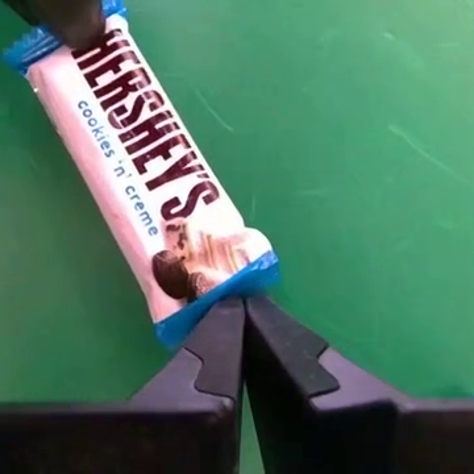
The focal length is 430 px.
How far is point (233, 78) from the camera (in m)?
0.108
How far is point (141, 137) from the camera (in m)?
0.101
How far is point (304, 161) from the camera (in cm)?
10.7
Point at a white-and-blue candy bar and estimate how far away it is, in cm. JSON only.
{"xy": [152, 178], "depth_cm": 10.0}
